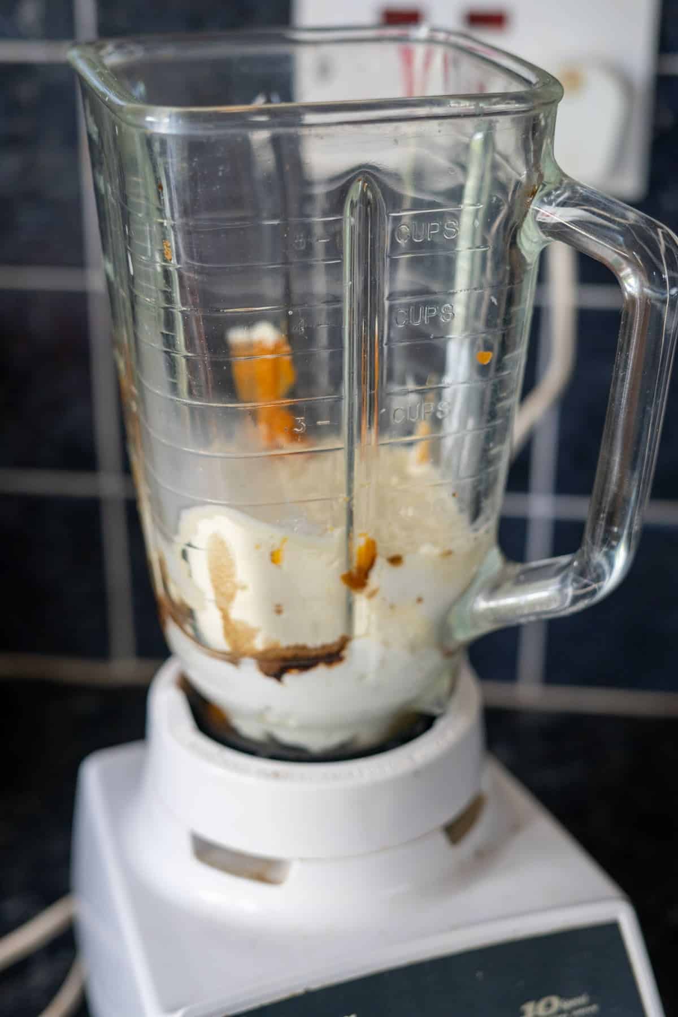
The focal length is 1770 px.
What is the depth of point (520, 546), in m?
0.817
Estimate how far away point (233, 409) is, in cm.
54.0
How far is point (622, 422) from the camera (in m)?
0.522
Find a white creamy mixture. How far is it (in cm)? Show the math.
Location: (312, 604)
Edges: (199, 690), (452, 498)
Apparent size = sqrt((452 - 199)^2 + (690 - 498)^2) = 318 px
Real size: about 10.1 cm
Distance from the camera = focal length * real size / apparent size = 1770 * 10.1 / 318 = 56.2 cm
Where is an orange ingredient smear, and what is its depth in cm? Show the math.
Location: (266, 386)
Edges: (254, 335), (281, 446)
Apparent size = sqrt((281 - 254)^2 + (446 - 335)^2) = 114 px
Real size: about 3.6 cm
Distance from the camera = focal length * real size / apparent size = 1770 * 3.6 / 114 = 55.9 cm
